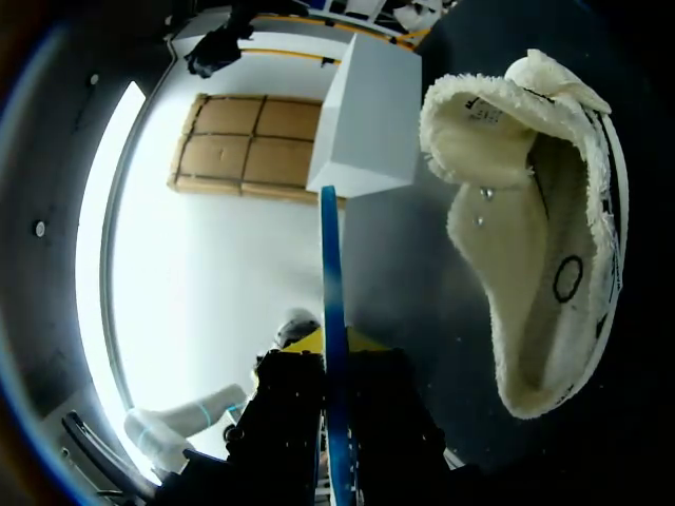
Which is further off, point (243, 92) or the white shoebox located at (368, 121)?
point (243, 92)
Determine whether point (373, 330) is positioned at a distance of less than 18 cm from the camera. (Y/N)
N
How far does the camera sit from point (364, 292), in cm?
about 48.9 cm
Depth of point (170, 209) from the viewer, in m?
about 1.289 m
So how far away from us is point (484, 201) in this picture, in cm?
about 10.2 cm
